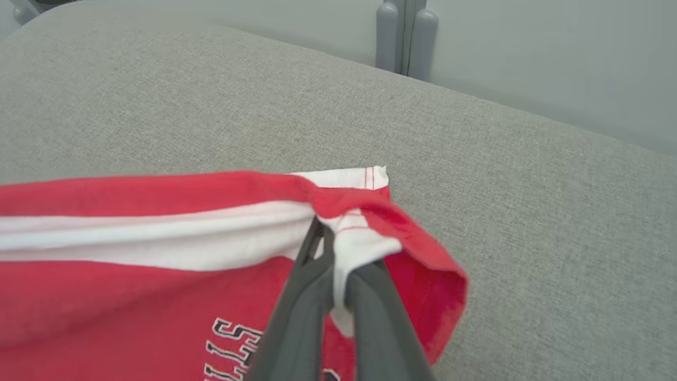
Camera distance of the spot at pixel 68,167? 26.5 centimeters.
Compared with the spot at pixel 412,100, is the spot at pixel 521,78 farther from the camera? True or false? True.
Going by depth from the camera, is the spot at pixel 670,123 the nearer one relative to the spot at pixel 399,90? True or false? False.
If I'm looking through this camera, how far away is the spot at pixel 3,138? 29.1 centimeters.
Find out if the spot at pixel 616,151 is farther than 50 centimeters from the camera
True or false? False.
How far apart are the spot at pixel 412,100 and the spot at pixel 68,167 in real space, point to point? 29.9 centimeters.
